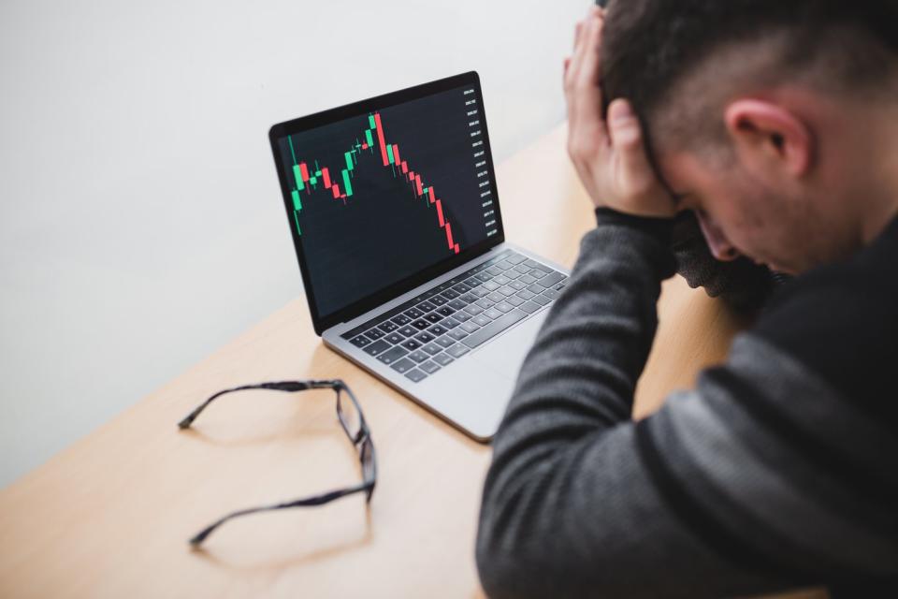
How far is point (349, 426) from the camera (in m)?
0.689
